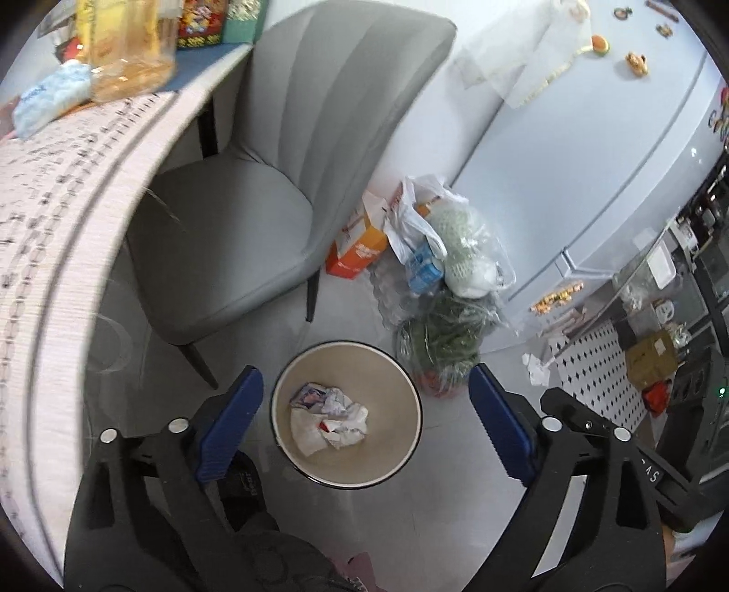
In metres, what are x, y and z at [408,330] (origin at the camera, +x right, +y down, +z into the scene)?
(0.143, 0.125, 0.887)

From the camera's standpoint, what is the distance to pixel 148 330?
718 mm

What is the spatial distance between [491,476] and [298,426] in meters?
0.812

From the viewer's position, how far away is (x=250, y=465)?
60.2 cm

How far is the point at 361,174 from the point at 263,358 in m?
0.650

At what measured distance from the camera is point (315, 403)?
58.8cm

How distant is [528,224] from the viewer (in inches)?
26.18

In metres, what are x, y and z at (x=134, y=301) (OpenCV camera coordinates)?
(-0.808, 0.033, 0.743)

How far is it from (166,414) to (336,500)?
1.856ft

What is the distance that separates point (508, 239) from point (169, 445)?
0.861m

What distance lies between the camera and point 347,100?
415 millimetres

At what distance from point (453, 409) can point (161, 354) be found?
40.14 inches

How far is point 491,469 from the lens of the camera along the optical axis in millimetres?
845

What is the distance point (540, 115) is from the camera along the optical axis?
0.544 metres

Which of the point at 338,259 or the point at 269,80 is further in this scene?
the point at 338,259

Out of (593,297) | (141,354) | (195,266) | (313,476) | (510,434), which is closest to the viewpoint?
(510,434)

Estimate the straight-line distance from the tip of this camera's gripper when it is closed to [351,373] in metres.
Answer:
0.443

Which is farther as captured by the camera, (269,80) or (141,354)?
(141,354)

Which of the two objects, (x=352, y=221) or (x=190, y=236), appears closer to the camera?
(x=190, y=236)

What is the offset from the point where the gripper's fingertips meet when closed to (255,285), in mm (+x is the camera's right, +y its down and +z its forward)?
(-180, -45, 313)

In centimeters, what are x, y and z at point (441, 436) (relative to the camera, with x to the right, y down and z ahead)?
(27.1, 50.5, 86.2)

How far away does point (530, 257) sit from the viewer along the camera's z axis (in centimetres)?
67.2

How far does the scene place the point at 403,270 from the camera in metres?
0.871

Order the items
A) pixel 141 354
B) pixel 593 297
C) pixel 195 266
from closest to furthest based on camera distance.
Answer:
pixel 195 266, pixel 141 354, pixel 593 297

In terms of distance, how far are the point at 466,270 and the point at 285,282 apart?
0.467 meters

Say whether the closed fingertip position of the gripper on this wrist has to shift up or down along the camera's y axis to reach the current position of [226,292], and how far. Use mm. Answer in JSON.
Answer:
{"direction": "up", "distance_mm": 34}

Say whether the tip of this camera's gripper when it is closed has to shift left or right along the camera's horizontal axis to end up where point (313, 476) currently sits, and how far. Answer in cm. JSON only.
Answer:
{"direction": "left", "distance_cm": 7.2}
